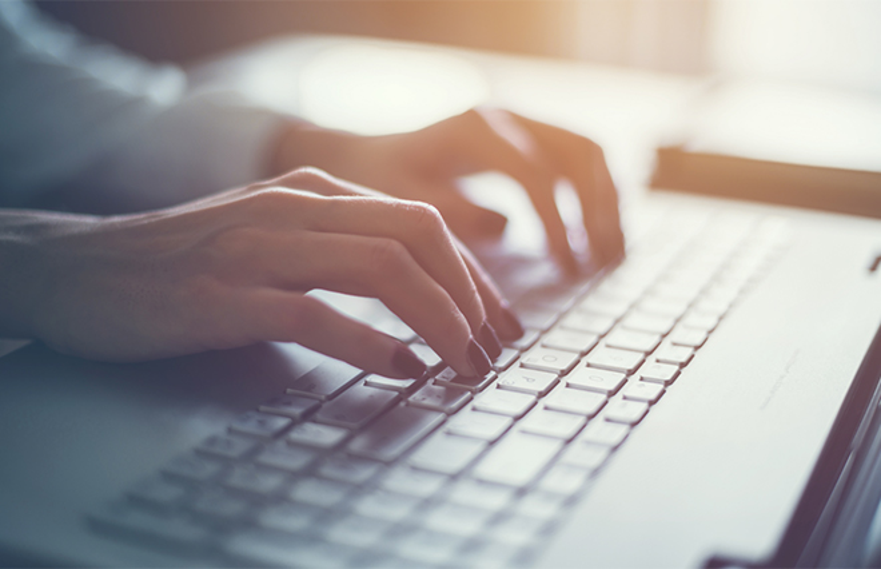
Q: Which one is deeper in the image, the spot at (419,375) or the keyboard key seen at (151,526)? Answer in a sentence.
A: When the keyboard key seen at (151,526) and the spot at (419,375) are compared by camera distance, the farther is the spot at (419,375).
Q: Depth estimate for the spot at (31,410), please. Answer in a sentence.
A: From the lens, the spot at (31,410) is about 13.4 inches away.
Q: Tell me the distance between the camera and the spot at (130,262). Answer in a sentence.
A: Looking through the camera, the spot at (130,262) is about 15.1 inches away.
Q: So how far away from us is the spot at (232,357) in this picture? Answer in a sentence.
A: Seen from the camera, the spot at (232,357) lies at a depth of 14.6 inches.
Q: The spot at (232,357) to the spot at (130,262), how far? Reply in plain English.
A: Straight-line distance, the spot at (232,357) to the spot at (130,262): 1.9 inches.
